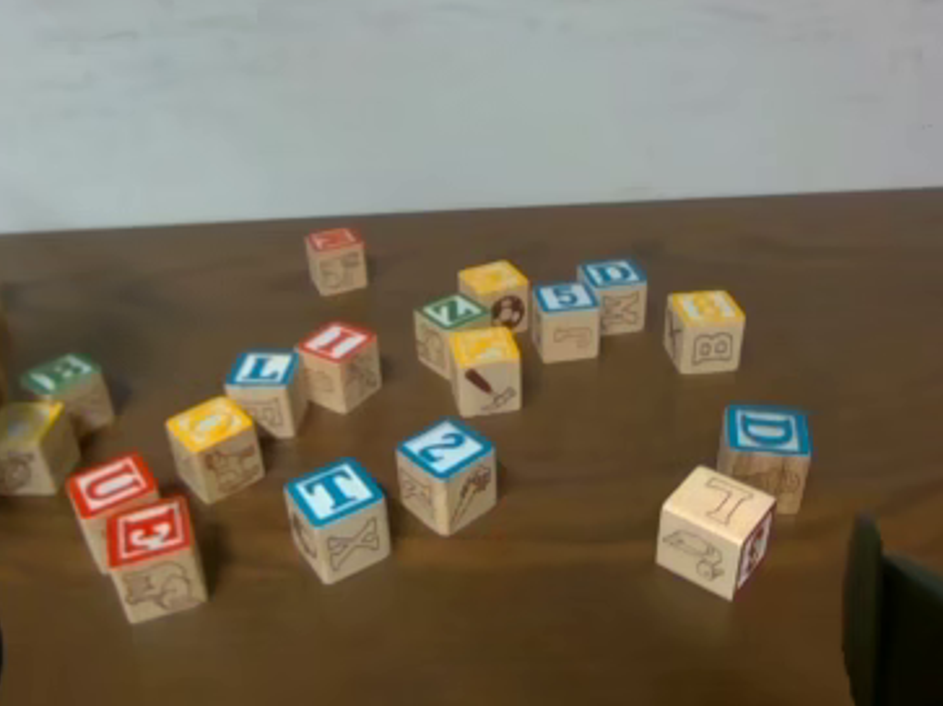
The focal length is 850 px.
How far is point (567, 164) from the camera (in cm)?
60.4
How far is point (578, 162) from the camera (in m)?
0.602
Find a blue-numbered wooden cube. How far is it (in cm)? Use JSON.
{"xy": [333, 499], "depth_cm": 31.7}
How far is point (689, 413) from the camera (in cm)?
39.5
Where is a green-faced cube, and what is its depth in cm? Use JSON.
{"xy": [68, 380], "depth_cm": 40.6}
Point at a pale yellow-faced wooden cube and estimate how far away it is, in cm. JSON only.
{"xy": [715, 512], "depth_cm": 29.8}
